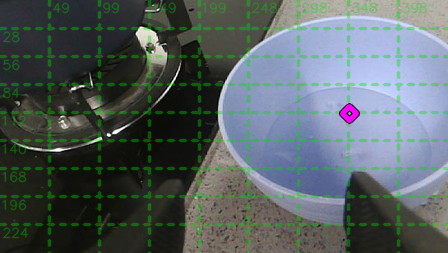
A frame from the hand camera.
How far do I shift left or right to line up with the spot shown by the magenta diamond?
Looks like 6.4 centimetres to the right.
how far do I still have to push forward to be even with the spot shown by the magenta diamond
About 17.6 centimetres, forward only.
